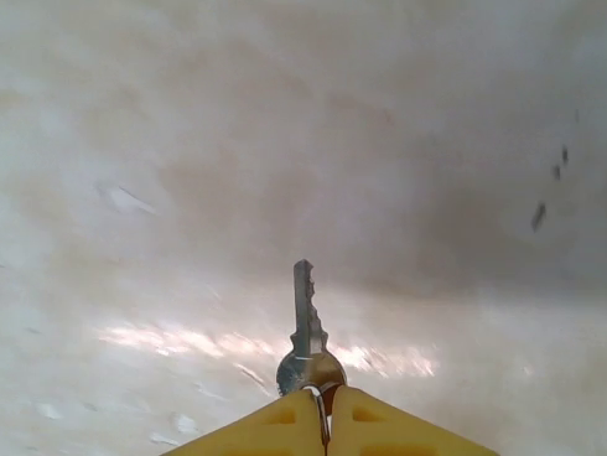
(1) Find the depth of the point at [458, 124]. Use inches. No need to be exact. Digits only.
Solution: 5
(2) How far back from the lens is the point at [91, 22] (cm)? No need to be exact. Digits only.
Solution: 13
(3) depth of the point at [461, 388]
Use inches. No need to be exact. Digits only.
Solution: 5
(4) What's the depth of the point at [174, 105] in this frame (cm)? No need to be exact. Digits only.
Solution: 13
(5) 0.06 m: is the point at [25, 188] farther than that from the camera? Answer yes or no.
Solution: Yes.
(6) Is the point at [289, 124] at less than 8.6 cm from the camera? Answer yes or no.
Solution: No.
